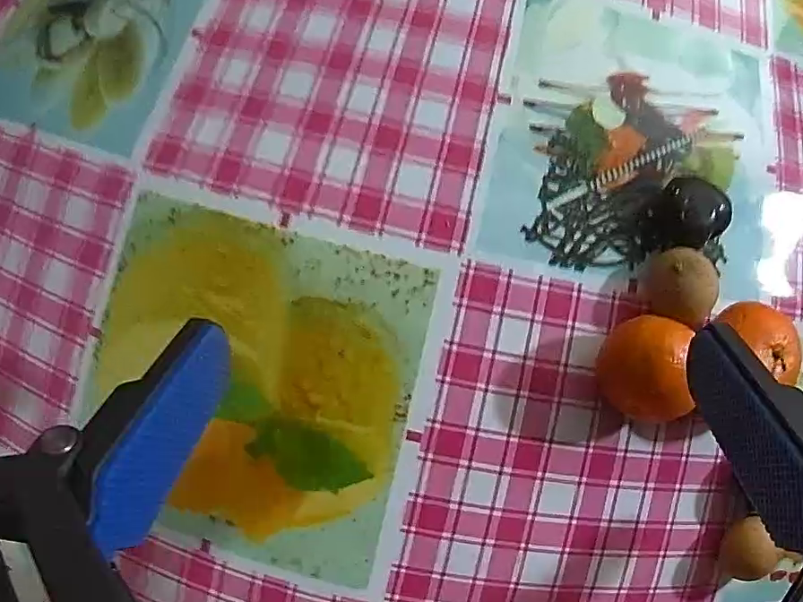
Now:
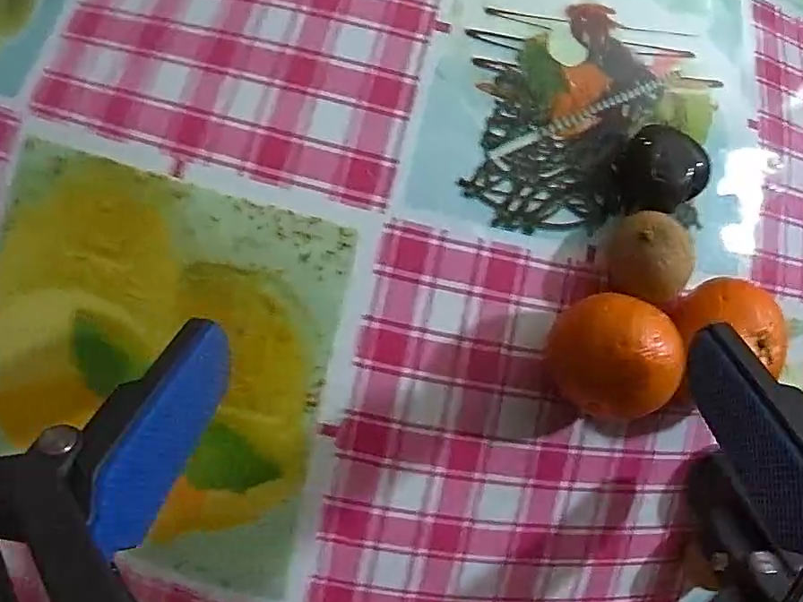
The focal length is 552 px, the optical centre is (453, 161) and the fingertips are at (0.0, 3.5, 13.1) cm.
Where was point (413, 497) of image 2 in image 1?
[484, 494]
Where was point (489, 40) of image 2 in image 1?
[543, 109]
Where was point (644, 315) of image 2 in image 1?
[675, 332]
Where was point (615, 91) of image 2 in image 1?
[650, 148]
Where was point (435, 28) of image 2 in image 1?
[497, 100]
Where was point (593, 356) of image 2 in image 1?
[634, 369]
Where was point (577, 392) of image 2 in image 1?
[621, 401]
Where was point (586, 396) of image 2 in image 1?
[628, 402]
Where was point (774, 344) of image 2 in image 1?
[788, 355]
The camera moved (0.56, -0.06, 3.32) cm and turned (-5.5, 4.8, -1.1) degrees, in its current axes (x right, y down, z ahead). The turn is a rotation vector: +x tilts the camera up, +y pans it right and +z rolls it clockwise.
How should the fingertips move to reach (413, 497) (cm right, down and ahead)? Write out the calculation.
Same point in image 1: (484, 494)
Lens distortion: large, but it has little effect on this depth
Without the rotation = (484, 494) rotated by (5.5, -4.8, 1.1) degrees = (432, 425)
Parallax in y = 425 − 497 = -72 px
Pixels from centre = 425 − 161 = 264 px
Depth = (focal length × move down − pixels from centre × move ahead) / parallax = (552 × (-0.06) − 264 × 3.32) / (-72) = (-33.12 − 876.48) / (-72) = -909.6 / (-72) = 12.6 cm
Right of the camera ≈ -1.1 cm
Down from the camera ≈ 8.9 cm
Offset = (right, down, depth) − fingertips = (-1.1, 8.9, 12.6) − (0.0, 3.5, 13.1) = (-1.1, 5.4, -0.5) cm
Would the fingertips close on that exact spot? no
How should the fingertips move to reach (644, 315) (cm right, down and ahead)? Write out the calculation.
Same point in image 1: (675, 332)
Lens distortion: too large to triangulate
Estimated depth ≈ 12.5 cm
Right of the camera ≈ 4.6 cm
Down from the camera ≈ 3.8 cm
Offset = (right, down, depth) − fingertips = (4.6, 3.8, 12.5) − (0.0, 3.5, 13.1) = (4.6, 0.3, -0.6) cm
Would the fingertips close on that exact spot? maybe
